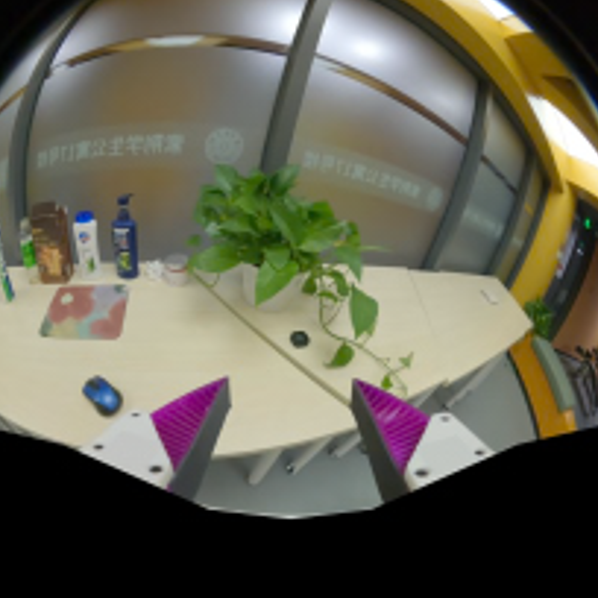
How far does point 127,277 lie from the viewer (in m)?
0.611

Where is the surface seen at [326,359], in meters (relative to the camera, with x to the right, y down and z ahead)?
(0.066, 0.142, 0.593)

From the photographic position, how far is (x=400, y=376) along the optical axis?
0.598 metres

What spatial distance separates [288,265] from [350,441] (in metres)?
0.925

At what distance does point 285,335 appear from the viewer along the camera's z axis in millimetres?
623

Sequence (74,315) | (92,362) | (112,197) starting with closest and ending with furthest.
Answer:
(92,362) < (74,315) < (112,197)

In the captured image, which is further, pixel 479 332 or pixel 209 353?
pixel 479 332

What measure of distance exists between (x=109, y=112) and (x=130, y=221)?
15.45 inches

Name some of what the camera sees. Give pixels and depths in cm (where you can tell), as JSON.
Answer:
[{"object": "frosted glass wall", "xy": [197, 121]}, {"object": "small dark blue computer mouse", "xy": [104, 397], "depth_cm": 31.3}, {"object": "leafy green potted plant", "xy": [291, 247], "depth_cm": 53.4}, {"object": "reddish rectangular mat", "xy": [83, 312], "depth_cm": 46.7}]

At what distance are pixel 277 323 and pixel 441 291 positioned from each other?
2.834 feet

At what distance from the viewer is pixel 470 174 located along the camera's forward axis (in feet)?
3.223

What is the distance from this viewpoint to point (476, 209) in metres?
1.272

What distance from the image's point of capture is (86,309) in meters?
0.478

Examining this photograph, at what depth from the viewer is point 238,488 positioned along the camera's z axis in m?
0.868

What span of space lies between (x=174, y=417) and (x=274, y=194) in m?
0.564

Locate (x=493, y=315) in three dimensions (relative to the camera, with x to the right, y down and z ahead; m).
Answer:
(1.050, 0.102, 1.076)

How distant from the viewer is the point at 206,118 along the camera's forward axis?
588mm
